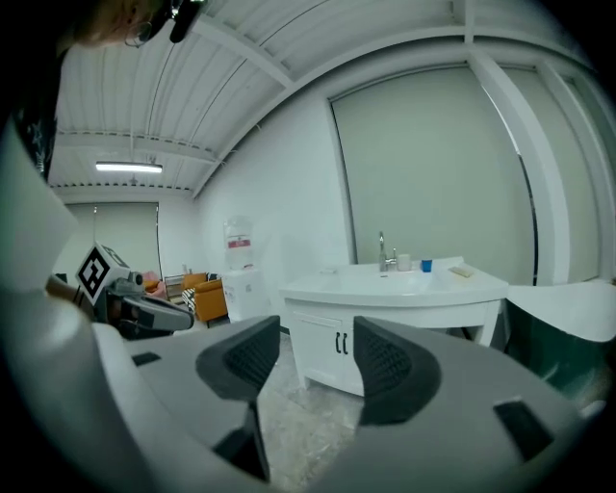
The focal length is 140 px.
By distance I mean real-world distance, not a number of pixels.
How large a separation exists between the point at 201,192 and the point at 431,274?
4.732m

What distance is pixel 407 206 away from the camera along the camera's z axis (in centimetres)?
93.4

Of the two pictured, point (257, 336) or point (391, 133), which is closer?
point (257, 336)

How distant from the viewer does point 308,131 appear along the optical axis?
122.5 centimetres

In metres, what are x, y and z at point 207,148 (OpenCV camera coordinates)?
(-1.873, -1.738, 2.017)

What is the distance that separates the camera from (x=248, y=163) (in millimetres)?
1839

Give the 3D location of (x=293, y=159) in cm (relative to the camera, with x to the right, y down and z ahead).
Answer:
(-18.1, -86.9, 134.9)

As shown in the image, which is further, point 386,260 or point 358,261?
point 358,261

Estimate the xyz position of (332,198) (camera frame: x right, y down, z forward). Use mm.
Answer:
(173, -366, 1124)

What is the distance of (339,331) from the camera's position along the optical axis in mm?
624

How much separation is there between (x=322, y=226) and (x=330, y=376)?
1049 millimetres

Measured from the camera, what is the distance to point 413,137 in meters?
0.847

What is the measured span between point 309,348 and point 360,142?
1.600 meters

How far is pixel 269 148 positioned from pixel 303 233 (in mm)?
1187

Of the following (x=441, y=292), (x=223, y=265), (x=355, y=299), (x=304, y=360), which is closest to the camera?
(x=441, y=292)

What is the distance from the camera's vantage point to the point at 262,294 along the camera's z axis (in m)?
1.260

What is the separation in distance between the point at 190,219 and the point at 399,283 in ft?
15.622

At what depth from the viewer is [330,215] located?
3.750ft

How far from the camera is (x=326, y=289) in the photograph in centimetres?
67.3

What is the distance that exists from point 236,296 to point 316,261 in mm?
735

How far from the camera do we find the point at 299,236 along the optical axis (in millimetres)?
1337

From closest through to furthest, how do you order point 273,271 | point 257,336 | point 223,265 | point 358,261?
point 257,336, point 358,261, point 273,271, point 223,265

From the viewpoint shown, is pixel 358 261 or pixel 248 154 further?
pixel 248 154
